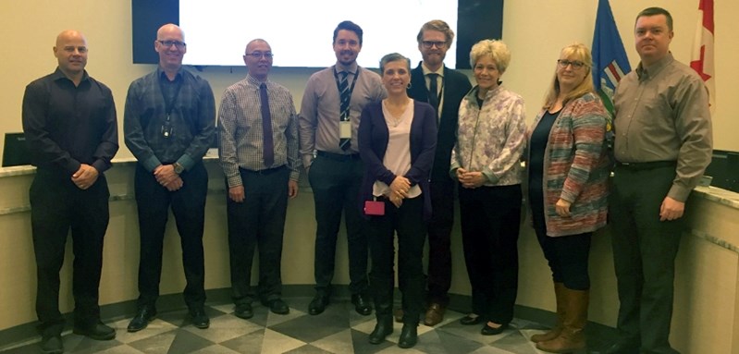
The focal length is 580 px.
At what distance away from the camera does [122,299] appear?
3480 mm

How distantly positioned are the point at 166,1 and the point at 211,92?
1647 mm

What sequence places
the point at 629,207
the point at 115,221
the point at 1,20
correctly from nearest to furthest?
the point at 629,207, the point at 115,221, the point at 1,20

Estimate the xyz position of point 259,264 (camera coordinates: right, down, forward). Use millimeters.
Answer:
(-705, 563, 3709)

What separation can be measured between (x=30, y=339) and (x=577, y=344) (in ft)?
9.47

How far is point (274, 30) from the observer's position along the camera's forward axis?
4.78 metres

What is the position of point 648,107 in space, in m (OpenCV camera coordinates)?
(1.25, -0.31, 2.59)

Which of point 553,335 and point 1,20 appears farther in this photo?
point 1,20

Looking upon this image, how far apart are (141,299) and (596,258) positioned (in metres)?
2.59

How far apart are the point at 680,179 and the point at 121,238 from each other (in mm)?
2979

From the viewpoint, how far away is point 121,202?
3.42 metres

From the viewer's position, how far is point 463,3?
4719 mm

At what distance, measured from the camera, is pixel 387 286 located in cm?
307

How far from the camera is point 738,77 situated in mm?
4656

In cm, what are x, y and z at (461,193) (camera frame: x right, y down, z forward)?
(51, 9, 322)

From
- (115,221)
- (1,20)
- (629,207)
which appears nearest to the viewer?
(629,207)

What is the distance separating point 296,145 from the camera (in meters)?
3.62

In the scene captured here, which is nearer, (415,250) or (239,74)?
(415,250)

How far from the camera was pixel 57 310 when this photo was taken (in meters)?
3.03

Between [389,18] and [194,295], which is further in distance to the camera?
[389,18]

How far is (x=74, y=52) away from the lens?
2.97 metres

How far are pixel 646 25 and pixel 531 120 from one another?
2.41m

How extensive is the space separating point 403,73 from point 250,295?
1757mm
